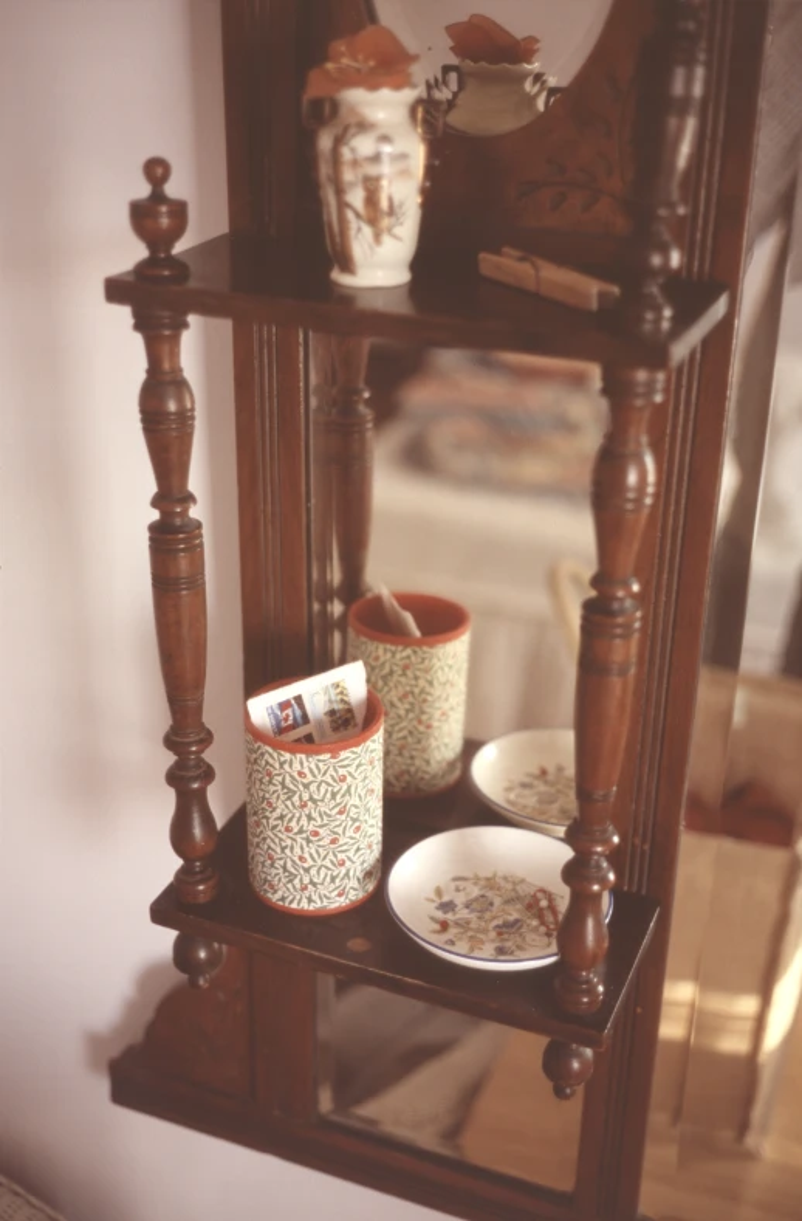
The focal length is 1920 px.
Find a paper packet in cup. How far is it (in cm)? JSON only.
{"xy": [315, 707], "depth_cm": 100.7}
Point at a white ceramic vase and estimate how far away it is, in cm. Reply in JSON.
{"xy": [372, 185], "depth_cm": 87.7}
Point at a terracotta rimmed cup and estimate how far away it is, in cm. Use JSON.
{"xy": [316, 817], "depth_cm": 97.3}
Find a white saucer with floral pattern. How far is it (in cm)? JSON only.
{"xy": [483, 896], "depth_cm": 102.0}
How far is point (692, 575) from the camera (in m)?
0.974
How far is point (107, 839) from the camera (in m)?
1.246
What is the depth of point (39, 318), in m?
1.094
